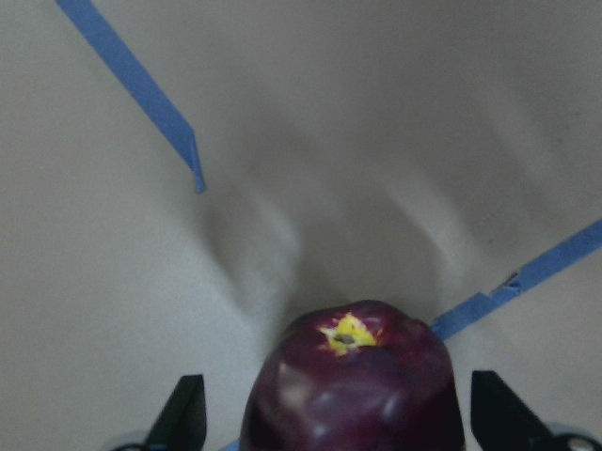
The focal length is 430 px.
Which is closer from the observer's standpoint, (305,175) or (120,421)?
(305,175)

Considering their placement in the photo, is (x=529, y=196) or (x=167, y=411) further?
(x=529, y=196)

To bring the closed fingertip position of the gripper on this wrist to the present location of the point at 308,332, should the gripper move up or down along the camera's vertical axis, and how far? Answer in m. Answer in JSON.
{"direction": "up", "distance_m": 0.022}

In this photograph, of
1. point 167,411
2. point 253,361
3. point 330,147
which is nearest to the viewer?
point 167,411

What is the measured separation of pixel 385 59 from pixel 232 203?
7.3cm

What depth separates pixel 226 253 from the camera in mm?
167

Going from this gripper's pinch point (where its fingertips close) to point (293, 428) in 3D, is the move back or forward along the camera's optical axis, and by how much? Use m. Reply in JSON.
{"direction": "back", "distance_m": 0.027}

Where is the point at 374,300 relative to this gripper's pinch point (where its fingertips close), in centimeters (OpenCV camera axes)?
(1.6, -3.0, 0.9)

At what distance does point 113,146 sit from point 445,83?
0.390 feet

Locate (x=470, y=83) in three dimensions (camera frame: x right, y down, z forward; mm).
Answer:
(55, -47, 145)

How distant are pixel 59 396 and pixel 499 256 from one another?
0.194 m

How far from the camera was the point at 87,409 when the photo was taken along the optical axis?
0.630 ft

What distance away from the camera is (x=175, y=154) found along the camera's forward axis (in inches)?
6.21

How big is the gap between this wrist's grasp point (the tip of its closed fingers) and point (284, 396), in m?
0.029

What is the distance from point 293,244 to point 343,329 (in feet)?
0.122

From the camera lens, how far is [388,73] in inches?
5.74

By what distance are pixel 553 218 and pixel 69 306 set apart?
191 millimetres

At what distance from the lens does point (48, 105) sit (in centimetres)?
15.6

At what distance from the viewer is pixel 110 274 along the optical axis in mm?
173

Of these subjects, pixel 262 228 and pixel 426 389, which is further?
pixel 262 228

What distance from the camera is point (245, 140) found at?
0.155 metres

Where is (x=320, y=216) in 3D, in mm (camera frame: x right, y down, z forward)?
(5, -2, 161)

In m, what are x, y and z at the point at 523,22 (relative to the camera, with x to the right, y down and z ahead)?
(0.069, -0.064, 0.139)

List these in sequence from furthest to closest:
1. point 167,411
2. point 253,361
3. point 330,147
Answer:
point 253,361
point 330,147
point 167,411

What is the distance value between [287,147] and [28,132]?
95mm

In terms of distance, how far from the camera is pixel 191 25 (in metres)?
0.145

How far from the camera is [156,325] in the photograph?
178 millimetres
